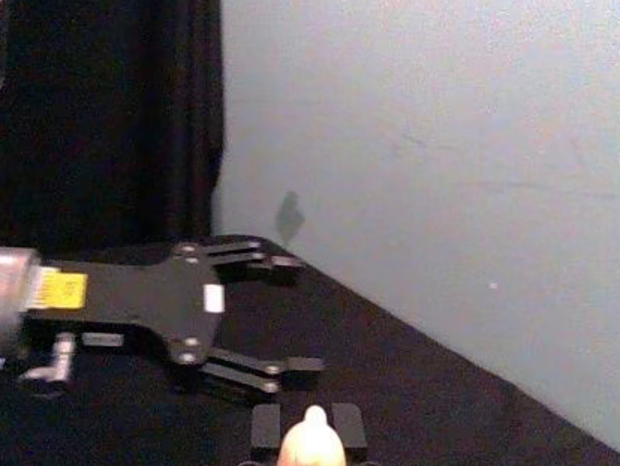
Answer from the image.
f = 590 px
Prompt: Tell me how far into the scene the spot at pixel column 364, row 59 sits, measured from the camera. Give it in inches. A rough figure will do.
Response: About 25 in.

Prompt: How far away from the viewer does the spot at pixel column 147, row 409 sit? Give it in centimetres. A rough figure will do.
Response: About 43 cm.

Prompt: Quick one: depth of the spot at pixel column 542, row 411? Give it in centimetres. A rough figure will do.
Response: About 47 cm.

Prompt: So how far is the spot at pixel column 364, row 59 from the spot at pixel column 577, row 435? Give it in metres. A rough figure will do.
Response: About 0.41 m.

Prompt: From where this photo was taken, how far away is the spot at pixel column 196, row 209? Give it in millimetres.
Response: About 954 mm.

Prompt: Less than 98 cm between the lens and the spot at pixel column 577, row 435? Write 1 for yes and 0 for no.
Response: 1

